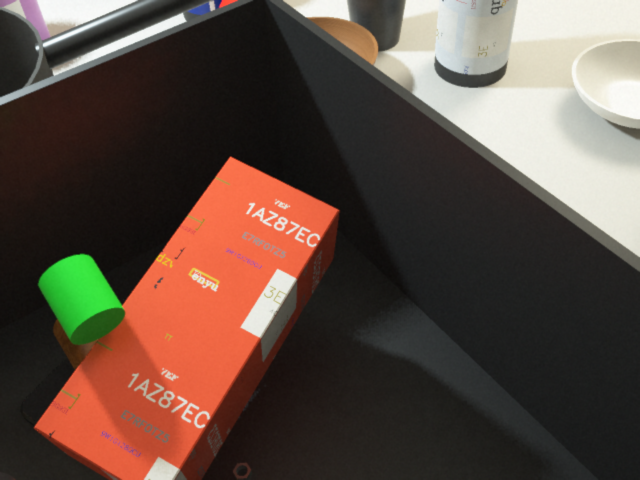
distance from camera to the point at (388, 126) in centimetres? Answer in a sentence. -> Relative to the camera, the point at (388, 126) sits at a depth of 43.9 centimeters.
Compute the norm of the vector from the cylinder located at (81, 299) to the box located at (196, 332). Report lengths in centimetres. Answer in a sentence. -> The distance of the cylinder located at (81, 299) from the box located at (196, 332) is about 6.0 centimeters.
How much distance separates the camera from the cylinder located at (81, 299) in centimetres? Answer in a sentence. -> The range from the camera to the cylinder located at (81, 299) is 35.7 centimeters.
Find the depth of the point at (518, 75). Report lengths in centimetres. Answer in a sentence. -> The range from the camera to the point at (518, 75) is 69.9 centimeters.
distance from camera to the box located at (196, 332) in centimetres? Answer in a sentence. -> In this image, the depth of the box located at (196, 332) is roughly 38.3 centimeters.
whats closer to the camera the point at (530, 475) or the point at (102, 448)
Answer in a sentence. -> Weighing the point at (530, 475) against the point at (102, 448) for camera distance, the nearer is the point at (102, 448).
